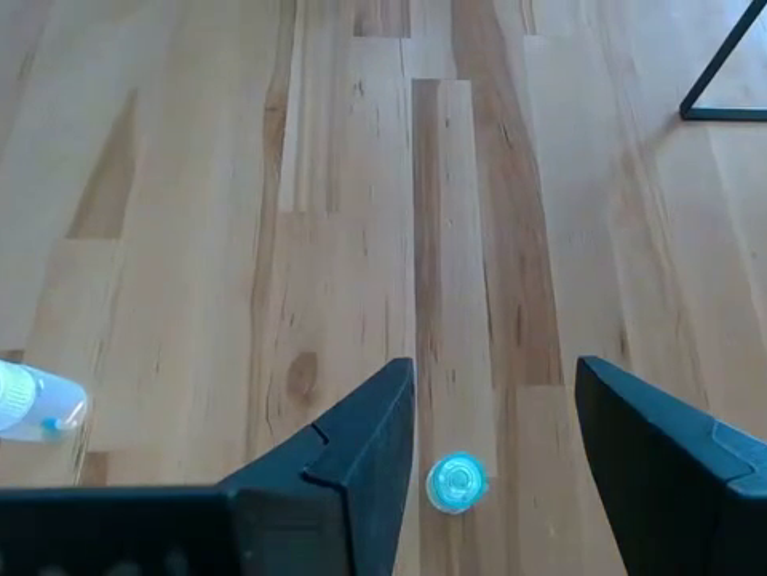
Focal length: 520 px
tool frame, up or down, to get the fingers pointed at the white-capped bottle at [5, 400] down
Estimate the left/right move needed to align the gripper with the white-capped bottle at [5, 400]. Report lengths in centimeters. left by 21.0 centimeters
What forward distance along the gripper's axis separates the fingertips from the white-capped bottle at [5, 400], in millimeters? 100 millimeters
